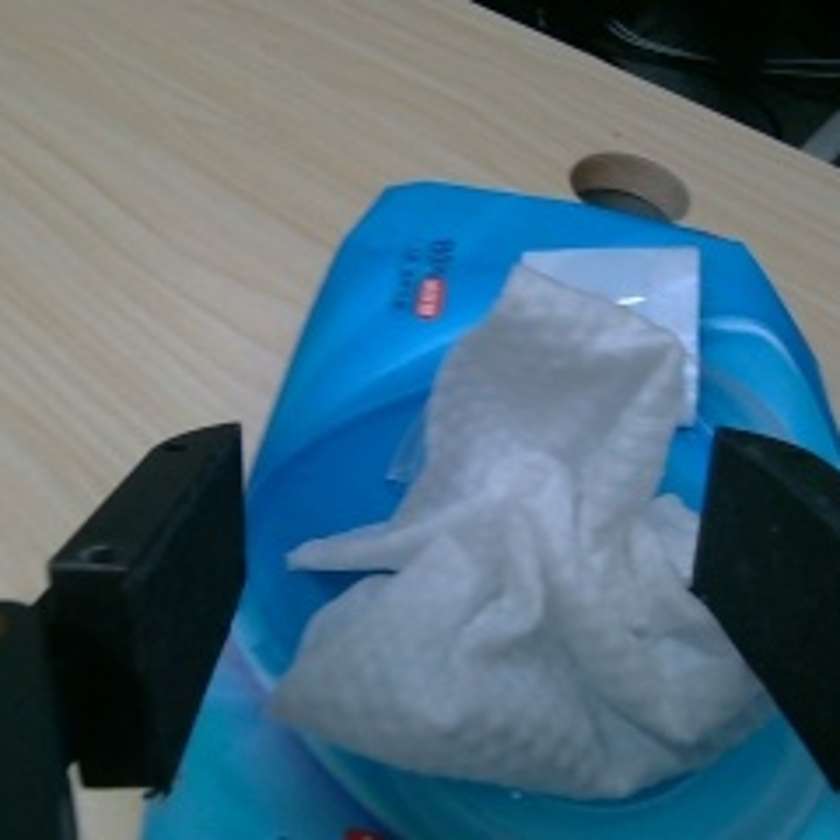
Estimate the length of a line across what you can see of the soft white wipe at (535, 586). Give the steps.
Real size: about 6.8 cm
Opposite edges: (502, 782), (586, 295)
Size in the image = sqrt((586 - 502)^2 + (782 - 295)^2) = 494 px
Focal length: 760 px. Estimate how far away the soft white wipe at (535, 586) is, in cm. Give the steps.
Depth = focal length * real size / size in the image = 760 * 6.8 / 494 = 10.5 cm
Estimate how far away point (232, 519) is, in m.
0.093
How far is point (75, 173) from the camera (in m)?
0.284
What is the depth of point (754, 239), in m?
0.294
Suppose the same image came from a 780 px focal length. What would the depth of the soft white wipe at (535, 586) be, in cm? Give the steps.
Depth = focal length * real size / size in the image = 780 * 6.8 / 494 = 10.7 cm
